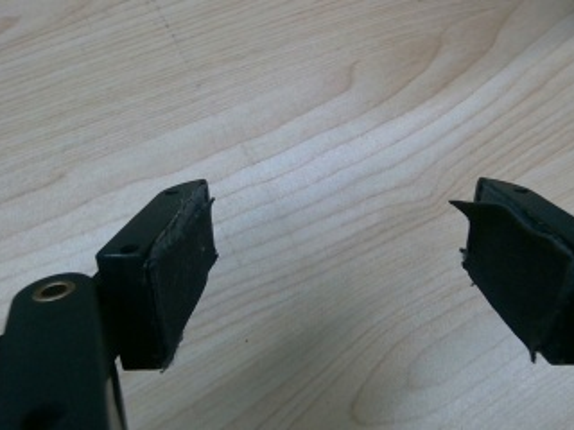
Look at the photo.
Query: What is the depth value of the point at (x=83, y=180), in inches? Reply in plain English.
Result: Approximately 6.3 inches.
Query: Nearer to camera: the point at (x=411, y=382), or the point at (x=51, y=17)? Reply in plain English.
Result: I'd say the point at (x=411, y=382).
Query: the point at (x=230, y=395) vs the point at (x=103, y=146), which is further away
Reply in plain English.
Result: The point at (x=103, y=146) lies farther out.
